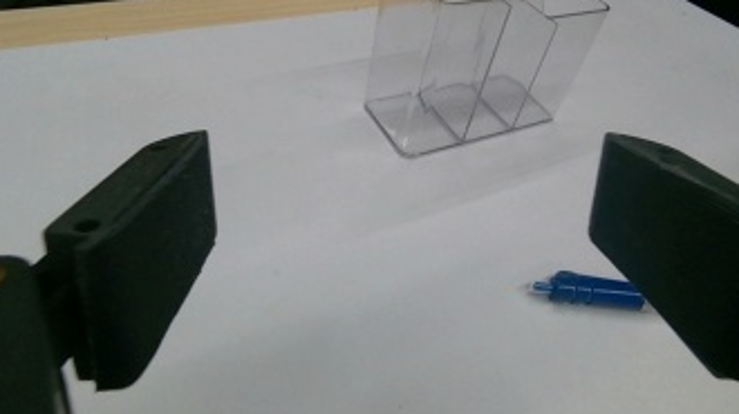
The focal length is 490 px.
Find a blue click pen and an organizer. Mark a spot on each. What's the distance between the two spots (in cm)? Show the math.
Blue click pen: at (572, 287), depth ≈ 23.1 cm
Organizer: at (489, 25), depth ≈ 24.9 cm
Gap in the image plane ≈ 13.5 cm
Depth gap = 24.9 - 23.1 = 1.8 cm
Straight-line distance = √(gap in the image plane² + depth gap²) = √(13.5² + 1.8²) = 13.6 cm
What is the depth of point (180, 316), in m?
0.204
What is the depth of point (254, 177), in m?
0.268
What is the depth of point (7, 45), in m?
0.358
